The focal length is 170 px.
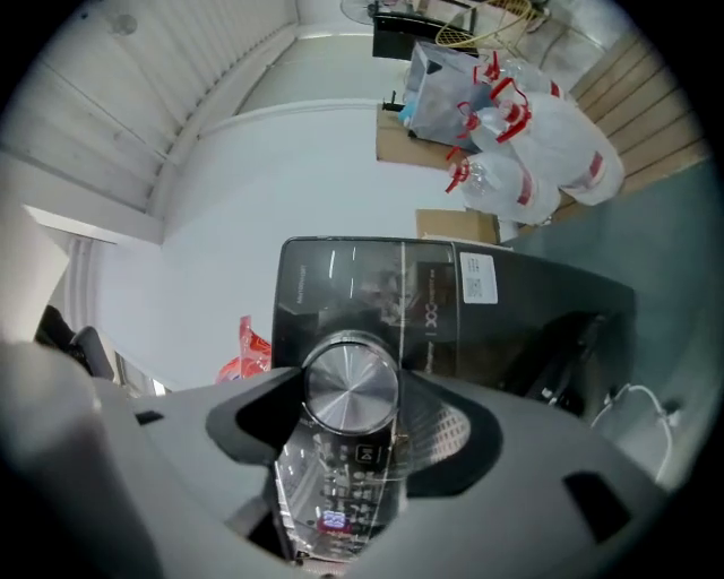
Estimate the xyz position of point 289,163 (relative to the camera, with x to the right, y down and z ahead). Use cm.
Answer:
(-44.1, -82.7, 93.7)

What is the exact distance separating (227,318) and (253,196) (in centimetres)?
77.9

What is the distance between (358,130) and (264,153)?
27.15 inches

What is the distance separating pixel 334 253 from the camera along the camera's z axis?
131mm

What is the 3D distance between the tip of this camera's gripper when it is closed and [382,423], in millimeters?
41

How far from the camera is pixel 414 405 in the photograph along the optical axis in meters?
0.072

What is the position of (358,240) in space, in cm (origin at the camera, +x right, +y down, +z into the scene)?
(0.2, -3.7, 12.8)

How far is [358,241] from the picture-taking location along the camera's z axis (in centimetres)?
12.8

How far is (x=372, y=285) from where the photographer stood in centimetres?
10.8

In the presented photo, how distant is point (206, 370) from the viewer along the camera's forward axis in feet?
2.785

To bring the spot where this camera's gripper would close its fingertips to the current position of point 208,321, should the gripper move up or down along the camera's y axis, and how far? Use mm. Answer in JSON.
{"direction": "down", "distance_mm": 156}

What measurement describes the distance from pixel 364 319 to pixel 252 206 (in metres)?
1.170

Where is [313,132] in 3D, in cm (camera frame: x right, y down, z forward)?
(-30.2, -112.1, 95.8)

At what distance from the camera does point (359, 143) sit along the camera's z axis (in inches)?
37.19

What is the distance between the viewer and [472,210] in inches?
32.43

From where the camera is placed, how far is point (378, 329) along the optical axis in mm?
104

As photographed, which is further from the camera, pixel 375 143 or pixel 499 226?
pixel 375 143

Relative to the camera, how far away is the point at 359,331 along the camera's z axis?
0.103 m

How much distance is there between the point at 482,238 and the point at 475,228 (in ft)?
0.204

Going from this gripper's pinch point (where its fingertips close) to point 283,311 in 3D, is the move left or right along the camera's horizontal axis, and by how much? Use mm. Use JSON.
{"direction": "left", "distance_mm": 48}

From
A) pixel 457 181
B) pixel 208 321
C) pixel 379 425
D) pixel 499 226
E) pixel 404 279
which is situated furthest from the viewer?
pixel 208 321

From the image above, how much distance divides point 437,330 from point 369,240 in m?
0.081

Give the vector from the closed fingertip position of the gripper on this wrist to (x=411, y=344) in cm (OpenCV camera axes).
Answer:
(4.6, -1.4, 0.7)

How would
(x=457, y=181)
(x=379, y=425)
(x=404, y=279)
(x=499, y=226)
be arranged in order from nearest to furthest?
(x=379, y=425) < (x=404, y=279) < (x=457, y=181) < (x=499, y=226)

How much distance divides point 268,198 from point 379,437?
1193 mm

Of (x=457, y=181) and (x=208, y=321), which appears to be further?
(x=208, y=321)

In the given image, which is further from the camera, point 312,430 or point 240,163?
point 240,163
